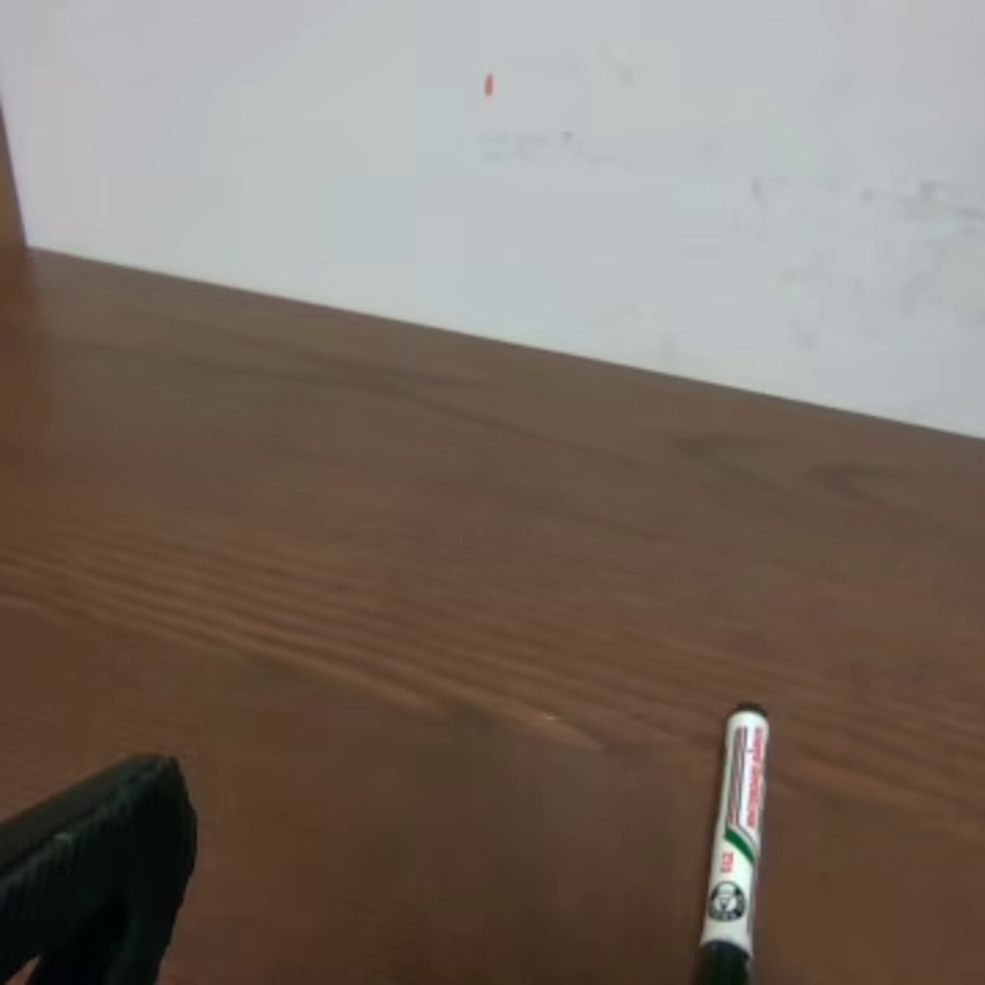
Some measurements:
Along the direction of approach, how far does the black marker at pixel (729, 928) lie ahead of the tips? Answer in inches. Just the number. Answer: 4.0
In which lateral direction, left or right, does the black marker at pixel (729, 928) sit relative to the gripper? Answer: right
